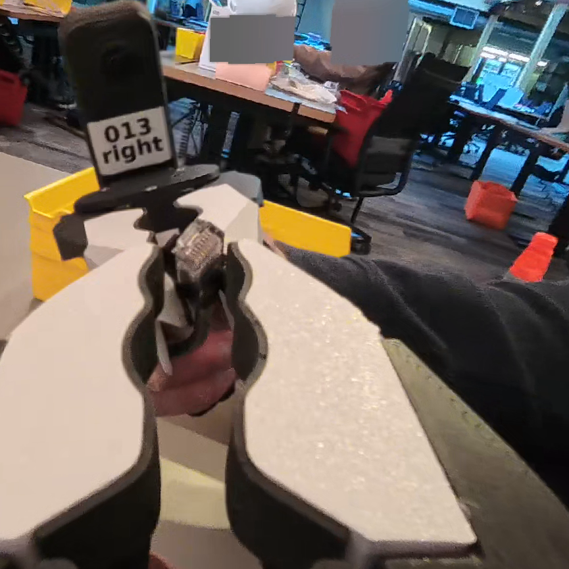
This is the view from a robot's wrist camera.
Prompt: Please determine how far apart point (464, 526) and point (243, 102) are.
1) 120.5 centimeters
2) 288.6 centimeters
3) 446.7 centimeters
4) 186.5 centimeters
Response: 4

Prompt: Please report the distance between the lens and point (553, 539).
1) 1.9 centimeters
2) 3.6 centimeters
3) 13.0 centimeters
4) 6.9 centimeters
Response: 4

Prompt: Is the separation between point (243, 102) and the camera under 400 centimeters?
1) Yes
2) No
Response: 1

